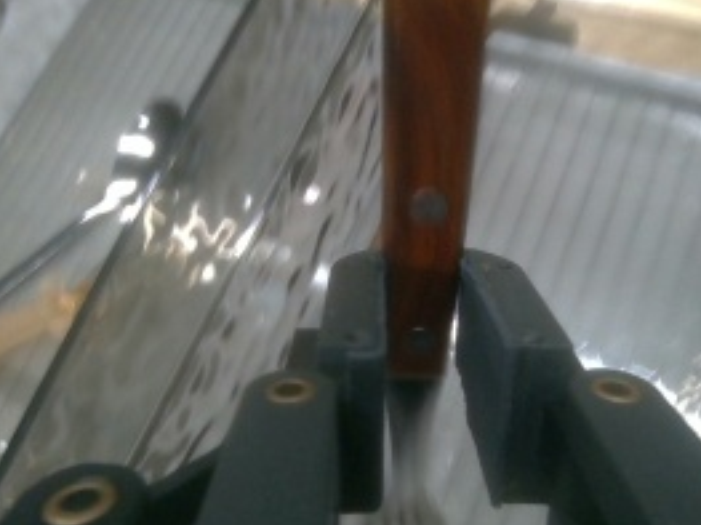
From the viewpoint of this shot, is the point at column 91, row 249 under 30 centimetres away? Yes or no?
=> Yes
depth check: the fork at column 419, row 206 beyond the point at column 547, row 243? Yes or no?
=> No
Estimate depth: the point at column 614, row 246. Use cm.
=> Estimated at 21.4 centimetres.
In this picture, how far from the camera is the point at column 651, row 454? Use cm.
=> Its depth is about 5.8 centimetres.
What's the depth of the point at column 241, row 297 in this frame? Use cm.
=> I'd estimate 16.2 centimetres.
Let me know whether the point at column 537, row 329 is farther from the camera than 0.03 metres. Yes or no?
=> Yes
